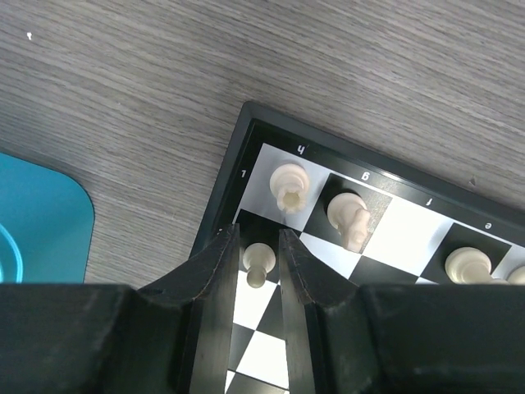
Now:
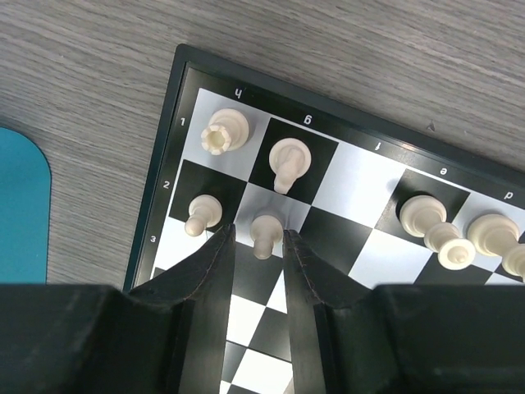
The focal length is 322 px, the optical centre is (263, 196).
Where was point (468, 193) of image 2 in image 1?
[510, 246]
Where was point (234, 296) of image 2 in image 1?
[277, 340]
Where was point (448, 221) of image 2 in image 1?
[491, 272]
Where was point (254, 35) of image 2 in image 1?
[313, 93]
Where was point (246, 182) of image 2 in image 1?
[301, 232]
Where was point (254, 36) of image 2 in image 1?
[313, 94]
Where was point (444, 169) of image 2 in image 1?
[488, 224]
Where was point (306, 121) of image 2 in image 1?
[364, 178]
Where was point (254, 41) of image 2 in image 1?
[312, 98]
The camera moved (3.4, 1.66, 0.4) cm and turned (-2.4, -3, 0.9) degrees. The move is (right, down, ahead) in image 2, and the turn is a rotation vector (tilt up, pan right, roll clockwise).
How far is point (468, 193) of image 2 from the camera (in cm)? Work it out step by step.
In image 1: (510, 246)
Lens distortion: small
With the camera's turn undone = (510, 246) rotated by (2.4, 3, -0.9) degrees = (537, 230)
Disparity in x = 537 - 468 = 69 px
Pixels from centre = 537 - 263 = 274 px
Depth = (focal length · move right - pixels from centre · move ahead) / disparity = (322 · 3.4 - 274 · 0.4) / 69 = (1094.8 - 109.6) / 69 = 985.2 / 69 = 14.3 cm
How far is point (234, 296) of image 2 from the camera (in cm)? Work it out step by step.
In image 1: (277, 340)
Lens distortion: small
With the camera's turn undone = (277, 340) rotated by (2.4, 3, -0.9) degrees = (296, 324)
Disparity in x = 296 - 234 = 62 px
Pixels from centre = 296 - 263 = 33 px
Depth = (focal length · move right - pixels from centre · move ahead) / disparity = (322 · 3.4 - 33 · 0.4) / 62 = (1094.8 - 13.2) / 62 = 1081.6 / 62 = 17.4 cm
